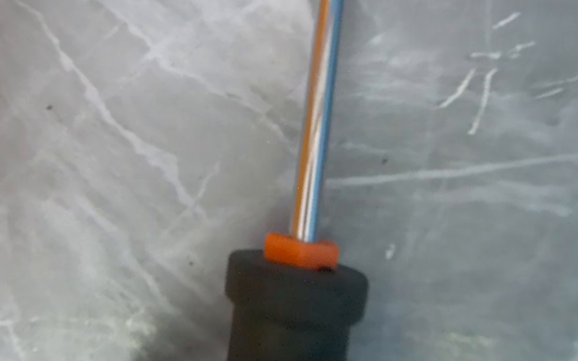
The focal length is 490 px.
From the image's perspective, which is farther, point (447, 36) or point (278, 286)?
point (447, 36)

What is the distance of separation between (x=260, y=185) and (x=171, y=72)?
0.095 feet

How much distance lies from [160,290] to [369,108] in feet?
0.18

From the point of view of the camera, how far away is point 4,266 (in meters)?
0.10

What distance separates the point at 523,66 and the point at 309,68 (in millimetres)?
43

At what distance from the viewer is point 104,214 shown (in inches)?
3.94

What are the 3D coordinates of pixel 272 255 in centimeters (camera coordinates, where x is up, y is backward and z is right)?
(-1.2, -8.5, -0.3)

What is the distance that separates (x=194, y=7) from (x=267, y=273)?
5.4 centimetres

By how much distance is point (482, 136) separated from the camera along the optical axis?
10.1 centimetres

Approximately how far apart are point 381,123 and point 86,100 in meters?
0.06

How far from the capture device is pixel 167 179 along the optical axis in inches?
3.94

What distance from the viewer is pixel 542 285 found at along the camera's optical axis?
4.03 inches

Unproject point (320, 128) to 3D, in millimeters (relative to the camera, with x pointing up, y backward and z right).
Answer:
(10, -97, 6)

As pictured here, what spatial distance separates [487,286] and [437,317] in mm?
11

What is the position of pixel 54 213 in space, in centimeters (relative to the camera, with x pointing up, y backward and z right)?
(-0.6, -10.0, -5.0)

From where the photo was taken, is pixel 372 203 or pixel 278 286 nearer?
pixel 278 286

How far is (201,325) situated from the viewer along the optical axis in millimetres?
102

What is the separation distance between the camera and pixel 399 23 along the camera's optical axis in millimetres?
100

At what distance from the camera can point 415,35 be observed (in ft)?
0.33

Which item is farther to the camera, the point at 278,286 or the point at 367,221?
the point at 367,221

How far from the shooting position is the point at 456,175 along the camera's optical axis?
10.1cm
